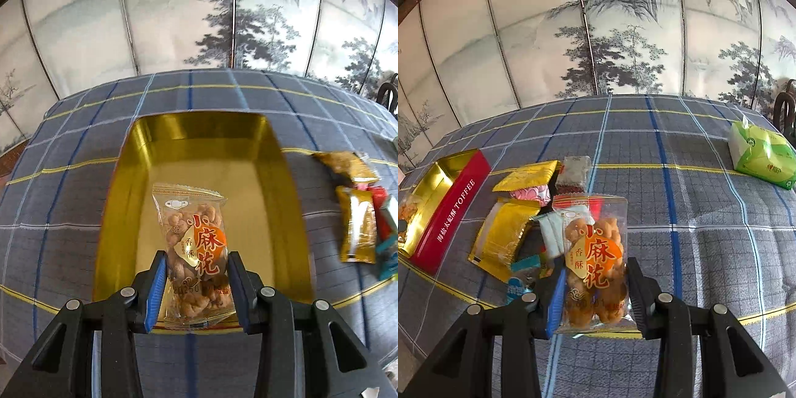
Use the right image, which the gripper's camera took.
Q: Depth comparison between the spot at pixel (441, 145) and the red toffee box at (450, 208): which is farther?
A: the spot at pixel (441, 145)
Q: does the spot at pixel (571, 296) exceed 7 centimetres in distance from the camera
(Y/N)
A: Y
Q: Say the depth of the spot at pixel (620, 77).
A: ~83.5 centimetres
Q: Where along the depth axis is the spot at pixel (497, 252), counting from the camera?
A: ~18.5 centimetres
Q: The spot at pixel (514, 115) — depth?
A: ~53.1 centimetres
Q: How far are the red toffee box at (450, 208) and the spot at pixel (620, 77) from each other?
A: ~96.0 centimetres
